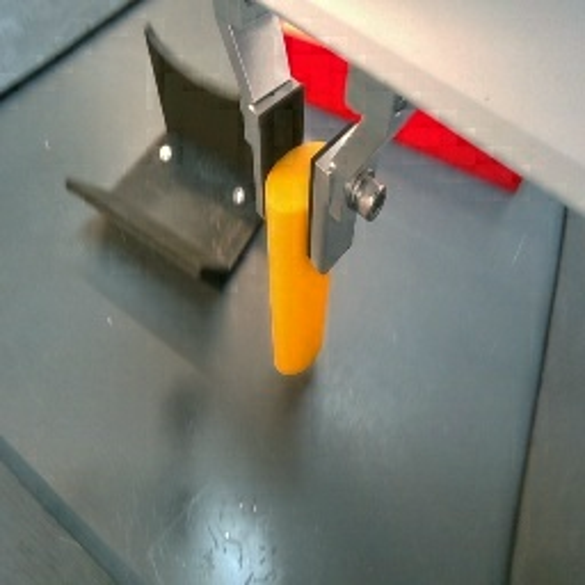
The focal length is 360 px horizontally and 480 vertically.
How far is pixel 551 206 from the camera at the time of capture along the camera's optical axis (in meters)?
0.297

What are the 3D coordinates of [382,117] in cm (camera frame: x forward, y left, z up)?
(9.5, -2.6, 3.5)

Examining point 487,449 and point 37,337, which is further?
point 37,337

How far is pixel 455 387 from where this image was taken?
0.747 feet

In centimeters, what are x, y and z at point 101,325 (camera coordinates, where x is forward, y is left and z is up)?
(24.5, 12.7, -1.7)

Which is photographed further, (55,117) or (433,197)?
(55,117)

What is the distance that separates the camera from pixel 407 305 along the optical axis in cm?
25.4

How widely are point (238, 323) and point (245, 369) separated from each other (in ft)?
0.087

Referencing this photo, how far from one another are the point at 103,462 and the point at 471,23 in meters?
0.228

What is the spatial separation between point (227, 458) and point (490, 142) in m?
0.185

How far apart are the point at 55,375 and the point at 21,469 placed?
1.74 inches

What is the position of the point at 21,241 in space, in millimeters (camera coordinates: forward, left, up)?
(277, 207, 30)

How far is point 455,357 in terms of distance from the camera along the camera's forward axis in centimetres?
23.7

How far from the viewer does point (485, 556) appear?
0.187 m

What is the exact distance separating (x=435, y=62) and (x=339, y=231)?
0.067m

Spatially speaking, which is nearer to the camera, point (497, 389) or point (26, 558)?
point (26, 558)

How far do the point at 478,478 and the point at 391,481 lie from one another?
5.1cm

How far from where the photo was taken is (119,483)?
0.201m

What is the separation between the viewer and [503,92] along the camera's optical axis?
6.1 cm

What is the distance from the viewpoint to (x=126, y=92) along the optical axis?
0.361m

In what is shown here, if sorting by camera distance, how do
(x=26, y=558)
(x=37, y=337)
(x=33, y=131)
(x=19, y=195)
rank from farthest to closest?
(x=33, y=131) → (x=19, y=195) → (x=37, y=337) → (x=26, y=558)

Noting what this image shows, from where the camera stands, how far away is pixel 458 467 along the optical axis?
206mm

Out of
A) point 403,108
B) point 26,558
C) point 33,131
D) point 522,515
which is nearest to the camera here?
point 403,108
